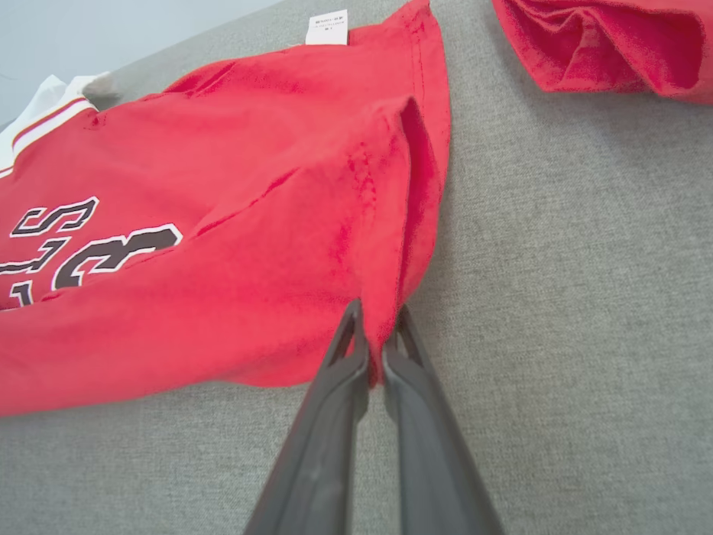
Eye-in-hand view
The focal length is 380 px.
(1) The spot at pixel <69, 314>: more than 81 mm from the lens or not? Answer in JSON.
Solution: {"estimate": true}
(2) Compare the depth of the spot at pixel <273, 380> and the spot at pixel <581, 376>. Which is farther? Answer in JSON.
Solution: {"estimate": "spot at pixel <273, 380>"}
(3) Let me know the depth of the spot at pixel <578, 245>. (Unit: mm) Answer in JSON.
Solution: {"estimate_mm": 133}
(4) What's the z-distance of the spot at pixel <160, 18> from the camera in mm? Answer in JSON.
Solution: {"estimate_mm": 540}
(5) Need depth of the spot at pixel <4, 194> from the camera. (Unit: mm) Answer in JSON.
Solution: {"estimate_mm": 284}
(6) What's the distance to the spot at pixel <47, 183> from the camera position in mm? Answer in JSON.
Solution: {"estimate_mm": 267}
